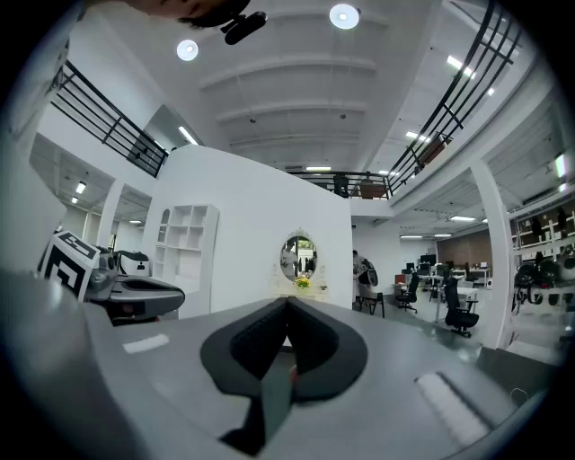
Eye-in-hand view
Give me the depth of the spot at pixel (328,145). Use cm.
497cm
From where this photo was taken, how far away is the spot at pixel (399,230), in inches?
165in
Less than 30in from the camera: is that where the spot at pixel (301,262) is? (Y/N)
N
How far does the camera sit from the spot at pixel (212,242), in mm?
1751mm
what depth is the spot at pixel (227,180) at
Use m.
1.99m
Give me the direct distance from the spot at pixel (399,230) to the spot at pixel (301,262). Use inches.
187in
